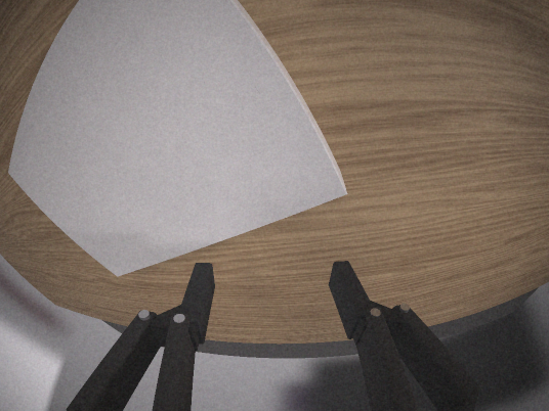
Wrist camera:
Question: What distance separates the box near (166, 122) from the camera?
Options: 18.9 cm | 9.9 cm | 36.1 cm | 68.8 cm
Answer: 9.9 cm

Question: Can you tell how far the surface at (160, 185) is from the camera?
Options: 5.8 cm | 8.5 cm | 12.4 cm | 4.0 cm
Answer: 12.4 cm

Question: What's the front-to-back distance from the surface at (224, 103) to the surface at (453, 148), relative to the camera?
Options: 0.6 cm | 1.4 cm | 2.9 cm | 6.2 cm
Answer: 2.9 cm

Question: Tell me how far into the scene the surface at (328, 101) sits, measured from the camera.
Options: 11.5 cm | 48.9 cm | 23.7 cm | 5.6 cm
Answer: 11.5 cm

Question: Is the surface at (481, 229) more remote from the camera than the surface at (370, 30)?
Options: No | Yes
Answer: Yes

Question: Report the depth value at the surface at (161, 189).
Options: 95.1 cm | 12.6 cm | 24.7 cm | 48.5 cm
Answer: 12.6 cm

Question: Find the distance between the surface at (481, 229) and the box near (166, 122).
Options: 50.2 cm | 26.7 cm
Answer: 26.7 cm

